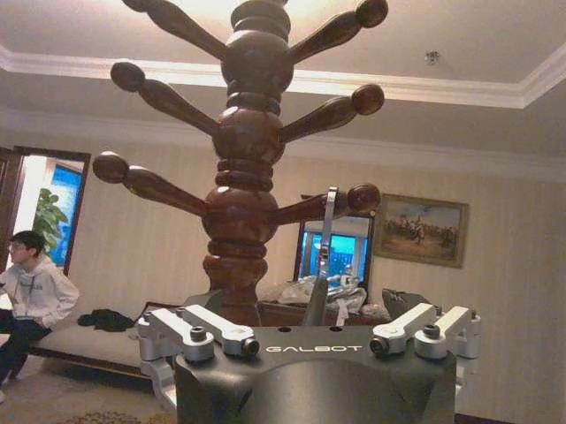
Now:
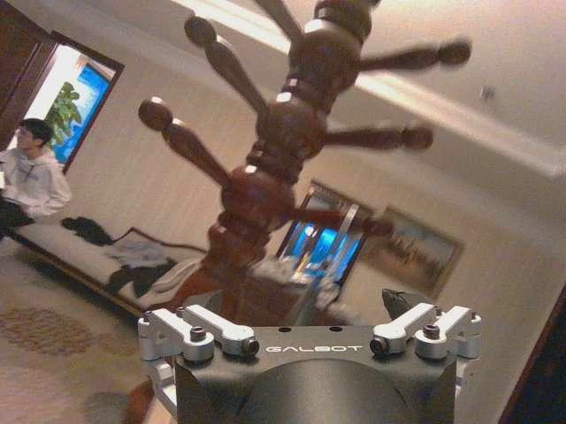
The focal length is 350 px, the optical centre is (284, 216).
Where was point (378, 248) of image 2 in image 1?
[388, 238]
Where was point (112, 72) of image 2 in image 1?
[81, 164]
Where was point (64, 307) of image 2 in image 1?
[106, 404]
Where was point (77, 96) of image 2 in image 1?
[56, 198]
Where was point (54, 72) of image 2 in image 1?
[28, 184]
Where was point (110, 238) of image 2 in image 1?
[130, 319]
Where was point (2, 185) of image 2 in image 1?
[9, 305]
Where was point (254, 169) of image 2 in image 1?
[226, 188]
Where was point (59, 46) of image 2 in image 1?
[25, 158]
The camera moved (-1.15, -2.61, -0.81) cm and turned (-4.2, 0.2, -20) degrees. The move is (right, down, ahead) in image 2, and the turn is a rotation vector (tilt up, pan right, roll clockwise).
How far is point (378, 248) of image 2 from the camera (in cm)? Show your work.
Match in image 1: (388, 238)
Lens distortion: small
With the camera's turn undone = (388, 238) rotated by (4.2, -0.2, 20) degrees = (377, 247)
Disparity in x = 377 - 378 = -1 px, too small to triangulate
Estimated depth: about 341.3 cm
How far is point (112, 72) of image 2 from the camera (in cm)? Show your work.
Match in image 1: (81, 164)
Lens distortion: small
With the camera's turn undone = (81, 164) rotated by (4.2, -0.2, 20) degrees = (110, 69)
Disparity in y = 69 - 72 = -3 px, too small to triangulate
Estimated depth: about 376.6 cm
